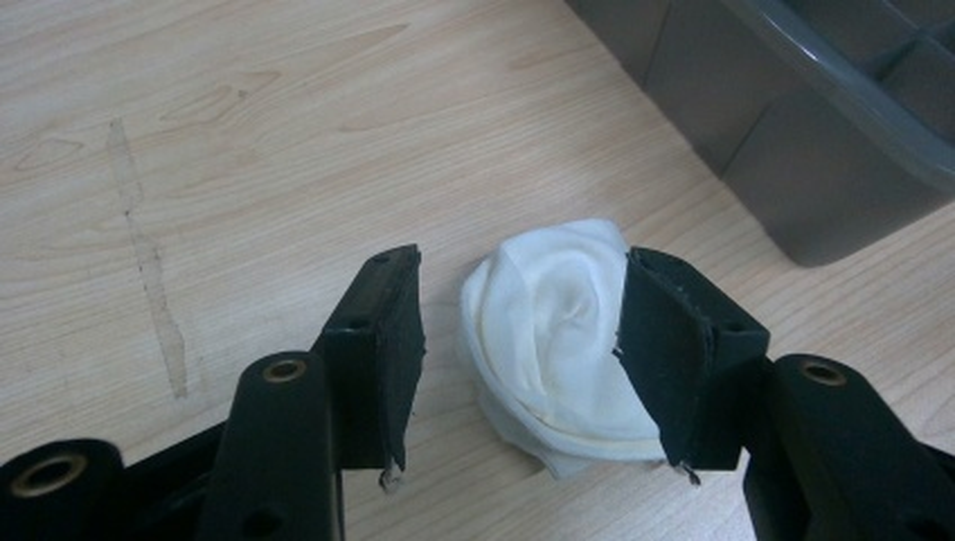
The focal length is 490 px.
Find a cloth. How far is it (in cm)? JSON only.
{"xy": [552, 339], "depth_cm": 16.7}
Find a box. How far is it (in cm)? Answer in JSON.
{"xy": [789, 136], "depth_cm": 17.3}
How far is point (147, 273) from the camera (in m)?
0.210
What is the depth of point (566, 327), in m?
0.168
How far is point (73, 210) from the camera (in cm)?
22.4
